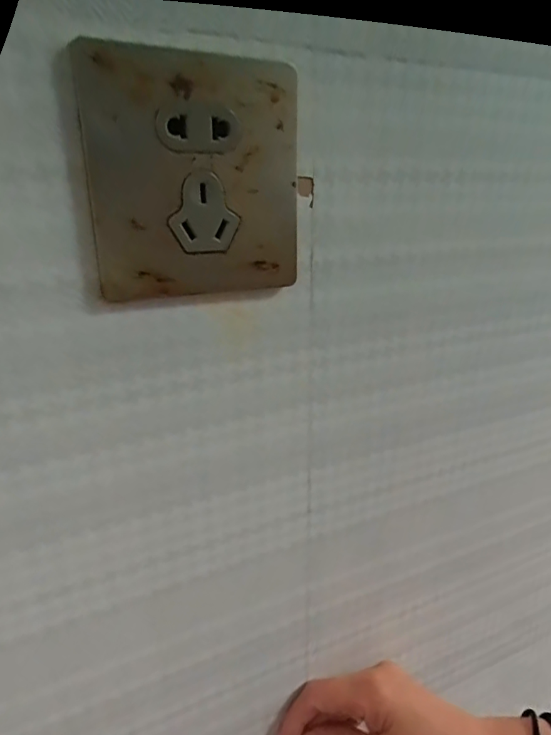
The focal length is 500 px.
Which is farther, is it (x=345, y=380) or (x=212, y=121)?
(x=345, y=380)

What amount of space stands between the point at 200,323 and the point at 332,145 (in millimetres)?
100

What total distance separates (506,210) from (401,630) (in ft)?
0.96

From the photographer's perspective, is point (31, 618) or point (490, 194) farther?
point (490, 194)

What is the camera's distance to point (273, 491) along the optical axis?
0.881 feet

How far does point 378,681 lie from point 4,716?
0.21 metres

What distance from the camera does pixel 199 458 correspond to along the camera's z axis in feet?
0.80

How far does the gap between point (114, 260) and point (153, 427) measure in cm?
7.7

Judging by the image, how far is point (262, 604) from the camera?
0.955 ft

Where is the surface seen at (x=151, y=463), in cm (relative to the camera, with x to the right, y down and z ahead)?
(-5.8, 4.5, 23.1)

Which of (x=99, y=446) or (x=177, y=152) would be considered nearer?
(x=177, y=152)

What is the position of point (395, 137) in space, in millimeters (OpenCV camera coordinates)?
(59, -113, 244)

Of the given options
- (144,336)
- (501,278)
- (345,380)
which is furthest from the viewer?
(501,278)

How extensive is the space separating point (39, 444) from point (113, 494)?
0.04 meters

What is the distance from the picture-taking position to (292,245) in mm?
221

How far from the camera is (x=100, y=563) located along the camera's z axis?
234 millimetres

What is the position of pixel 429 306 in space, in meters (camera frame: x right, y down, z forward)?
(0.086, -0.034, 0.278)

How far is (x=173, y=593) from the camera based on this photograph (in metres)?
0.26

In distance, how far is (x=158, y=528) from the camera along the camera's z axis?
24.3 centimetres

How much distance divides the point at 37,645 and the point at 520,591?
1.220ft

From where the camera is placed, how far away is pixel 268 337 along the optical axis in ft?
0.78

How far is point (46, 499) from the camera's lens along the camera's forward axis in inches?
8.39

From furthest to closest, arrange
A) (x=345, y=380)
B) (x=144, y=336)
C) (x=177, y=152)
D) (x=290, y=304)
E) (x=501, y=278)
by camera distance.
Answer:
(x=501, y=278) > (x=345, y=380) > (x=290, y=304) > (x=144, y=336) > (x=177, y=152)
